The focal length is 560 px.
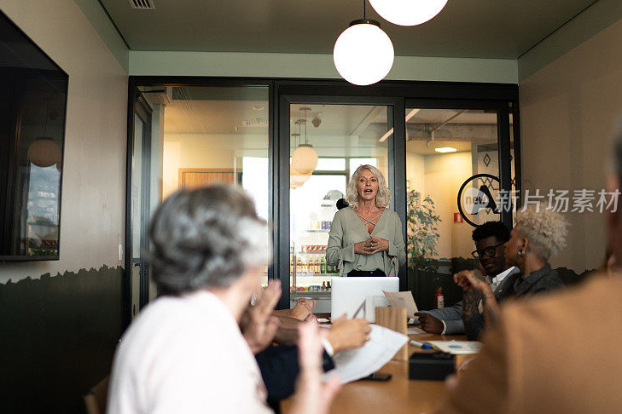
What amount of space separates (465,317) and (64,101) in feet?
7.19

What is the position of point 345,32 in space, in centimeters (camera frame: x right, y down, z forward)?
(18, -92, 294)

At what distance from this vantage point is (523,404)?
0.62m

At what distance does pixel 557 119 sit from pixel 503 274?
183cm

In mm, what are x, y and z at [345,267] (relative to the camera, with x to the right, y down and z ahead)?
(250, 435, 3988)

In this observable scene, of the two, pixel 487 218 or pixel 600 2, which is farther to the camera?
pixel 487 218

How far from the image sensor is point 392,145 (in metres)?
4.91

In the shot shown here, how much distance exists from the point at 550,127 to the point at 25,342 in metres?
3.99

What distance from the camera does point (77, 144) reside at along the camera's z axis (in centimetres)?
327

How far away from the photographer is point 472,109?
5.07m

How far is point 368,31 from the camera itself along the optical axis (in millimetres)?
2842

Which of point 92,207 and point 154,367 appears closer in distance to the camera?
point 154,367

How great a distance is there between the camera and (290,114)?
15.9ft

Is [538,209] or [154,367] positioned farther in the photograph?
[538,209]

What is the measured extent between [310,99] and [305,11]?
37.4 inches

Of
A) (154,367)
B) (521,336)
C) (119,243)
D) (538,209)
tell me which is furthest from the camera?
(119,243)

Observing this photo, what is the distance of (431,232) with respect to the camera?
496 cm

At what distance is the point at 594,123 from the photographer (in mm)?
3925

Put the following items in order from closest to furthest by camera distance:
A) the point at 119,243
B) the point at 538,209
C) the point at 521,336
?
the point at 521,336, the point at 538,209, the point at 119,243

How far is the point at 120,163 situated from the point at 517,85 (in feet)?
11.6

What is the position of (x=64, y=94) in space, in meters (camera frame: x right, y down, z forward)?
(-1.23, -0.56, 2.79)

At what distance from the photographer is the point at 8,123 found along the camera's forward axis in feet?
6.85

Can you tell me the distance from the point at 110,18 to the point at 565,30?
11.3ft
